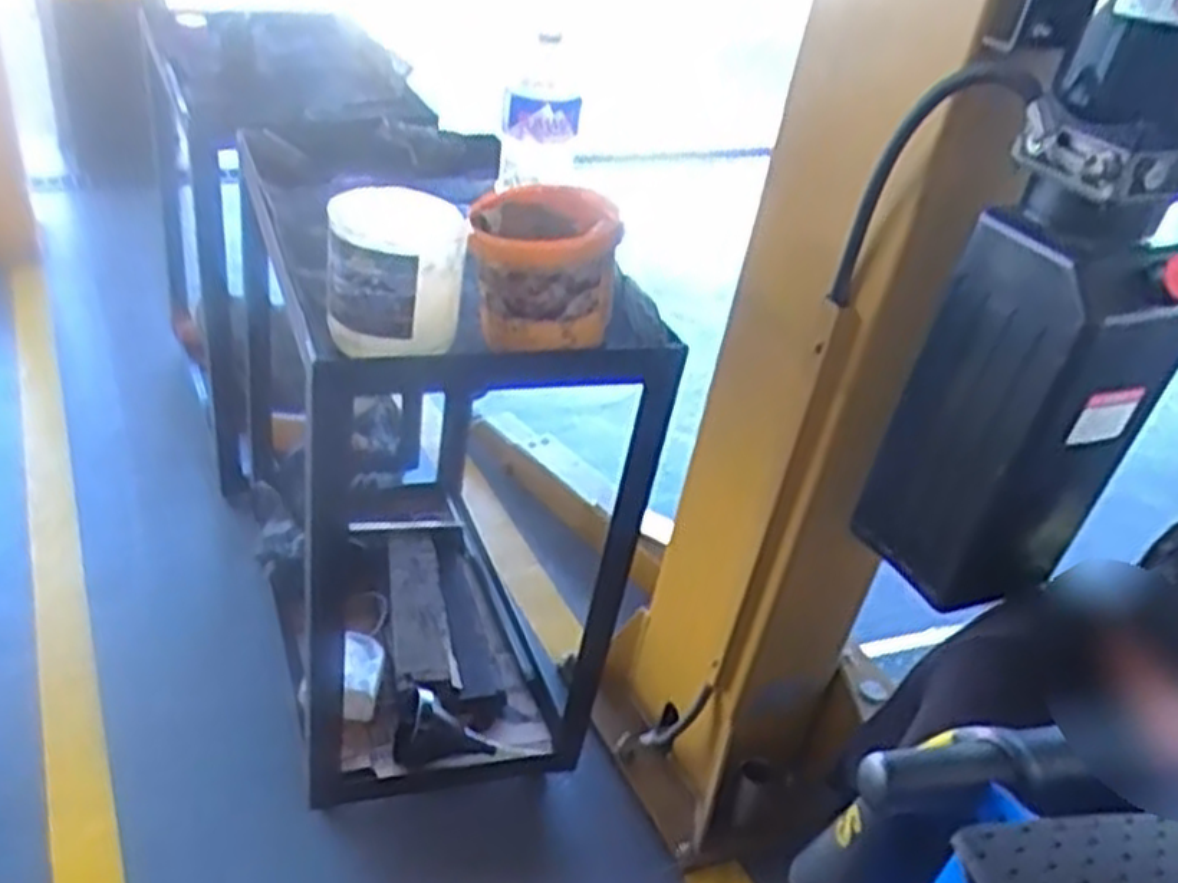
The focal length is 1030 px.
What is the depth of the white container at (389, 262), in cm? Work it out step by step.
Opposite edges: (396, 185), (396, 357)
True span ≈ 21.2 cm
Span in the image = 357 - 185 = 172 px
Depth = focal length * true span / span in the image = 1030 * 21.2 / 172 = 127.0 cm
